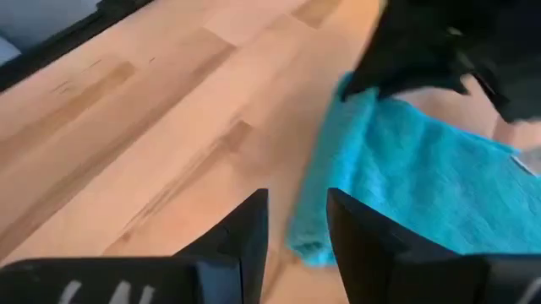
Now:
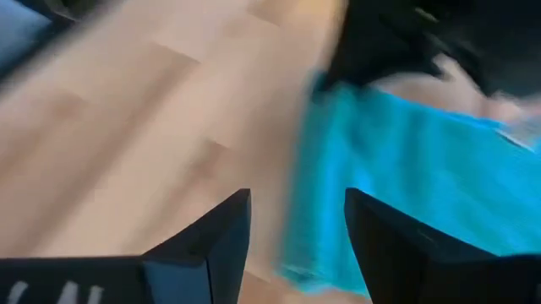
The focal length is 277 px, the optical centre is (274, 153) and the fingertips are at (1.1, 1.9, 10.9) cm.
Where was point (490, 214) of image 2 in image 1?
[491, 229]
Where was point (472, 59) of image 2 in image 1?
[493, 81]
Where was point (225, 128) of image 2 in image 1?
[255, 111]
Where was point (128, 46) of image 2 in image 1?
[180, 29]
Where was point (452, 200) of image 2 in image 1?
[457, 210]
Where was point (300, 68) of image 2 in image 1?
[333, 67]
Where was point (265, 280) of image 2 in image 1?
[275, 251]
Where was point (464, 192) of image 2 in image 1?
[469, 205]
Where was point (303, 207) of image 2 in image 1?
[317, 192]
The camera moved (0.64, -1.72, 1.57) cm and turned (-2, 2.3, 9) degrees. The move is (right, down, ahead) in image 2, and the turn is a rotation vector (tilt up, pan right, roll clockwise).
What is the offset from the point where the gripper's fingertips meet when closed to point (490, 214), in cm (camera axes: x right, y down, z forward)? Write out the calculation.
Same point in image 1: (491, 229)
Lens distortion: small
Without the rotation = (491, 229) rotated by (2, -2.3, -9) degrees = (480, 184)
Parallax in y = 184 - 214 = -30 px
Pixels from centre = 184 - 153 = 31 px
Depth = (focal length * move down - pixels from centre * move ahead) / parallax = (277 * (-1.72) - 31 * 1.57) / (-30) = (-476.44 - 48.67) / (-30) = -525.11 / (-30) = 17.5 cm
Right of the camera ~ 13.9 cm
Down from the camera ~ 4.0 cm
Offset = (right, down, depth) - fingertips = (13.9, 4.0, 17.5) - (1.1, 1.9, 10.9) = (12.8, 2.1, 6.6) cm
Would closing now pinch that exact spot? no
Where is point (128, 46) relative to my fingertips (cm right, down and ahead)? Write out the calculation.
Same point in image 1: (180, 29)
Lens distortion: small
Without the rotation = (180, 29) rotated by (2, -2.3, -9) degrees = (146, 33)
Parallax in x = 146 - 128 = 18 px
Pixels from centre = 146 - 274 = -128 px
Depth = (focal length * move right - pixels from centre * move ahead) / parallax = (277 * 0.64 - (-128) * 1.57) / 18 = (177.28 - (-200.96)) / 18 = 378.24 / 18 = 21.0 cm
Right of the camera ~ -11.2 cm
Down from the camera ~ -8.2 cm
Offset = (right, down, depth) - fingertips = (-11.2, -8.2, 21.0) - (1.1, 1.9, 10.9) = (-12.3, -10.1, 10.1) cm
Would closing now pinch that exact spot? no
